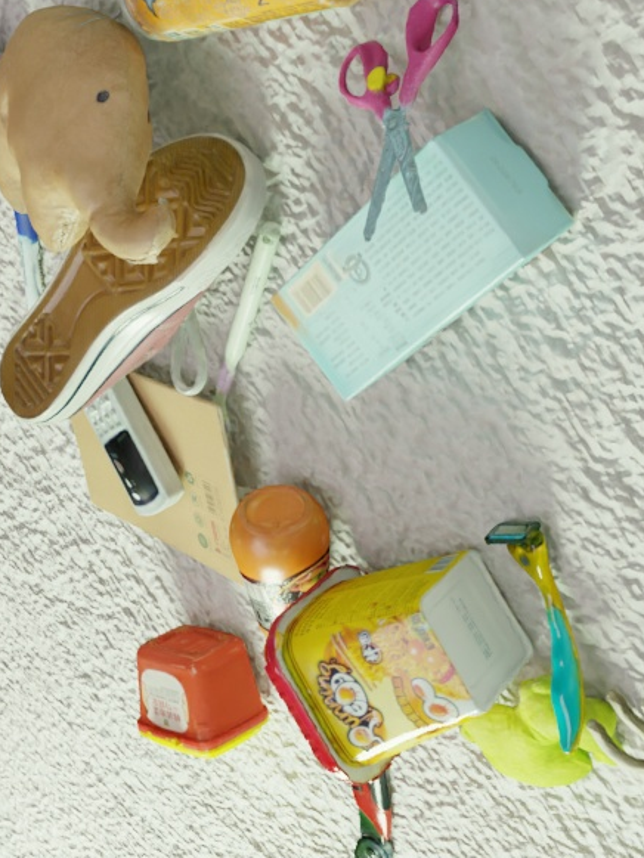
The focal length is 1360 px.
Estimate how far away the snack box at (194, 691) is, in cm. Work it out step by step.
Endpoints: (139, 709), (268, 710)
Physical span ≈ 9.9 cm
Span in pixels = √((268 - 139)² + (710 - 709)²) = 129 px
Depth = focal length · physical span / span in pixels = 1360 · 9.9 / 129 = 104.4 cm
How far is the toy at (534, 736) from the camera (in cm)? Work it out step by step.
Endpoints: (459, 728), (616, 728)
Physical span ≈ 9.4 cm
Span in pixels = 616 - 459 = 157 px
Depth = focal length · physical span / span in pixels = 1360 · 9.4 / 157 = 81.4 cm
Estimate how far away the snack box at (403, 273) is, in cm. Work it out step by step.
Endpoints: (300, 344), (532, 159)
Physical span ≈ 15.8 cm
Span in pixels = √((532 - 300)² + (344 - 159)²) = 297 px
Depth = focal length · physical span / span in pixels = 1360 · 15.8 / 297 = 72.4 cm
